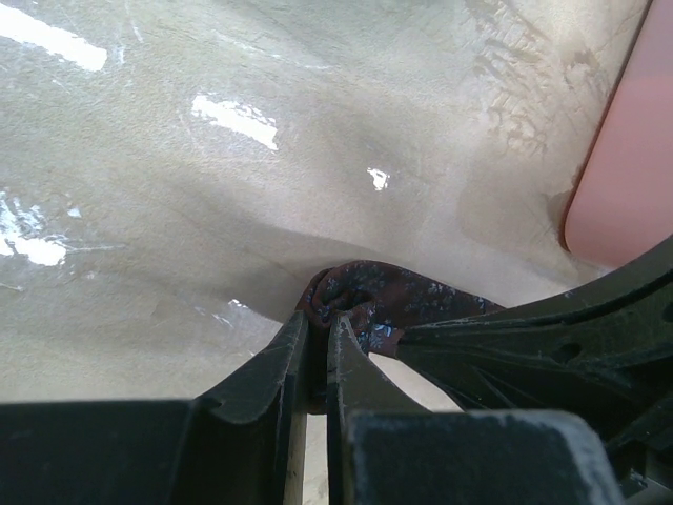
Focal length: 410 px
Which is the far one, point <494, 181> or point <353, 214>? point <494, 181>
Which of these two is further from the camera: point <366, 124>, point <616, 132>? point <616, 132>
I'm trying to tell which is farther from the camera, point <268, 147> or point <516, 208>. point <516, 208>
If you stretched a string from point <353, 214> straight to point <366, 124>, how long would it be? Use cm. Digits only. 4.1
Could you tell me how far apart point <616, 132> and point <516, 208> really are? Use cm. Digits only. 7.7
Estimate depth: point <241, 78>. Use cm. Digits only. 15.8
